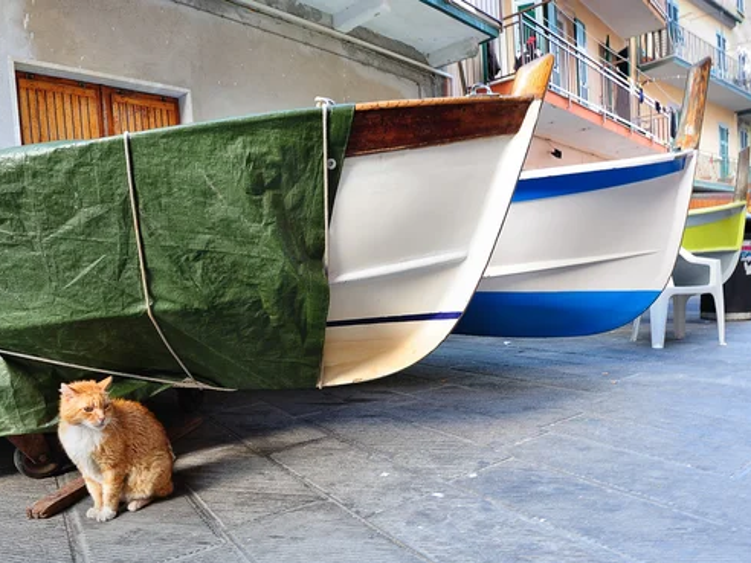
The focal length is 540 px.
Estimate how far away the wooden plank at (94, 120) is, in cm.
461.3
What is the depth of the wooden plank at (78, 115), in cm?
451.6
